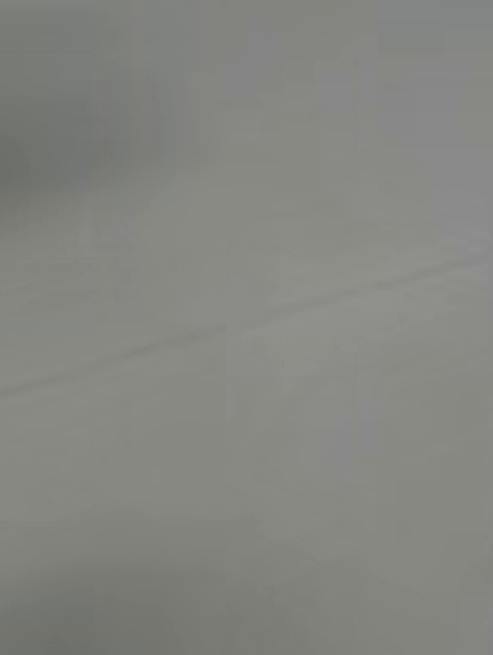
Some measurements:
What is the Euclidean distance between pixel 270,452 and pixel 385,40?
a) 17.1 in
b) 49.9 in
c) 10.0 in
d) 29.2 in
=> c
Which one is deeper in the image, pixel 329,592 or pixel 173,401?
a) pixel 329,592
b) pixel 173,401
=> b
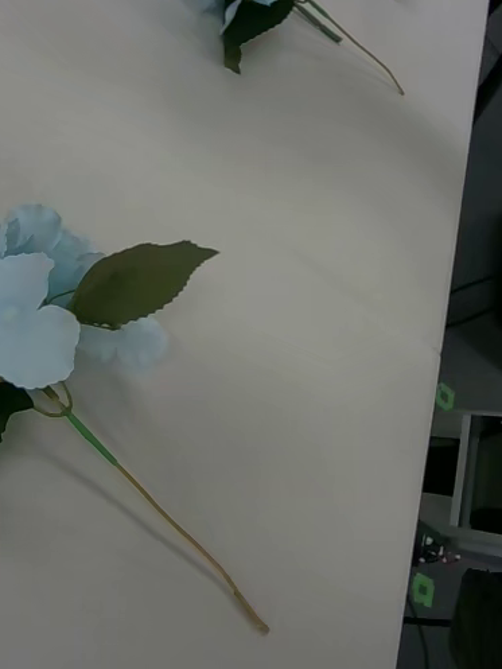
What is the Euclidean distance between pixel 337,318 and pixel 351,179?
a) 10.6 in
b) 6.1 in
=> b
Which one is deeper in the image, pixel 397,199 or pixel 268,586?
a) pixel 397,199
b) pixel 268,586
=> a
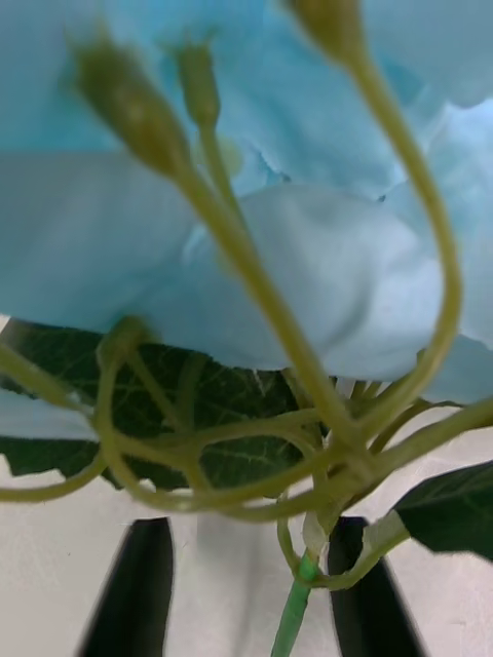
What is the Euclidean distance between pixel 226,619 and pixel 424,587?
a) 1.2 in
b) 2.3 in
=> b
